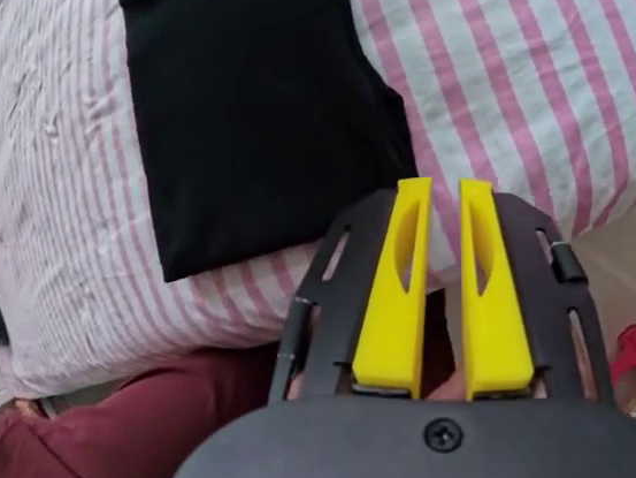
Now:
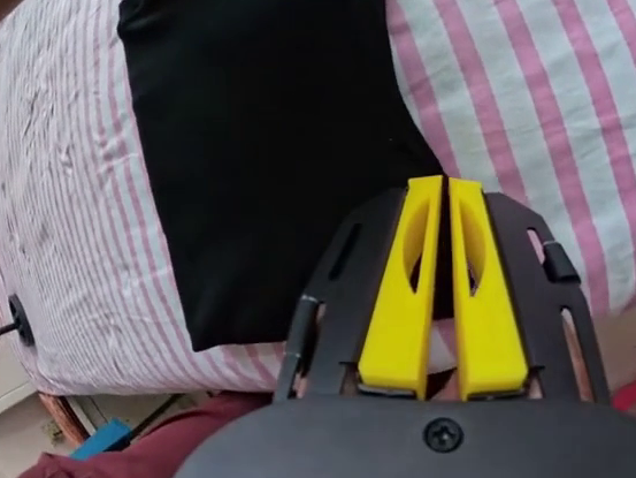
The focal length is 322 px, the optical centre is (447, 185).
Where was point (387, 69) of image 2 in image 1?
[350, 9]
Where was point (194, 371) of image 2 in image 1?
[165, 324]
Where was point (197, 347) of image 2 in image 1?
[167, 285]
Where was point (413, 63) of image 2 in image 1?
[372, 6]
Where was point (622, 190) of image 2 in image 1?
[553, 101]
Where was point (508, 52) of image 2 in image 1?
out of view
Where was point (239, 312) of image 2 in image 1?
[210, 233]
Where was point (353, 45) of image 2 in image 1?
out of view
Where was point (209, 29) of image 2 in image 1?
out of view
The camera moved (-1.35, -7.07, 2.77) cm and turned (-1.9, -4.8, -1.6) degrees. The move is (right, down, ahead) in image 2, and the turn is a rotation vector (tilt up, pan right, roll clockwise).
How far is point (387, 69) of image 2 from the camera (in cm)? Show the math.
Same point in image 1: (350, 9)
Lens distortion: too large to triangulate
Depth: about 19.3 cm
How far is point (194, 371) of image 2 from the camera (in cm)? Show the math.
Same point in image 1: (165, 324)
Lens distortion: too large to triangulate
Depth: about 25.5 cm
